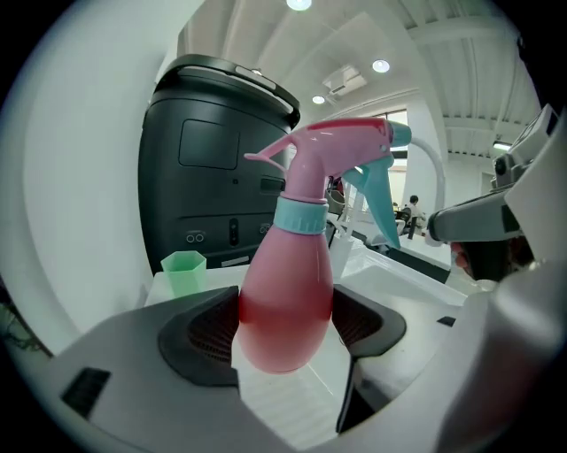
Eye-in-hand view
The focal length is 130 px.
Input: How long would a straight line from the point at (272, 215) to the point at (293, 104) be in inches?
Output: 16.2
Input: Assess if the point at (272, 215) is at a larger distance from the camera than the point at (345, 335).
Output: Yes.
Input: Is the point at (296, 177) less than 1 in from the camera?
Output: No.
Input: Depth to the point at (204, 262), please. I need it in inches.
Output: 7.7
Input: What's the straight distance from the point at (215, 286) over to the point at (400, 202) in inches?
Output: 218.2
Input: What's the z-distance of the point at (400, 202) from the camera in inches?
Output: 148.4
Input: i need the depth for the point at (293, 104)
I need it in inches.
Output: 14.7
